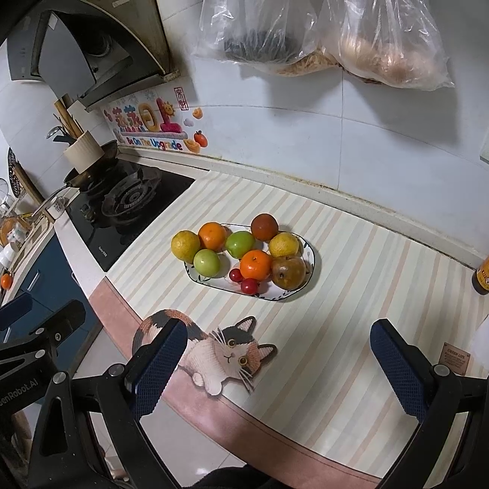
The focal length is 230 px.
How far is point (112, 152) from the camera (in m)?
0.747
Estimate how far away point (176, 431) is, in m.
0.880
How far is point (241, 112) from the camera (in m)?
0.482
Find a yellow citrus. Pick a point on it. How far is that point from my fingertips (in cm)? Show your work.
Where the fingertips would meet: at (280, 320), depth ≈ 12.9 cm
Yellow citrus: at (184, 245), depth ≈ 43.4 cm
Forward = object depth - fingertip depth = 43.4 - 12.9 = 30.5 cm
Right of the fingertips ≈ -18.5 cm
Down from the fingertips ≈ -5.8 cm
Total distance = √(forward² + right² + down²) = √(30.5² + (-18.5)² + (-5.8)²) = 36.1 cm
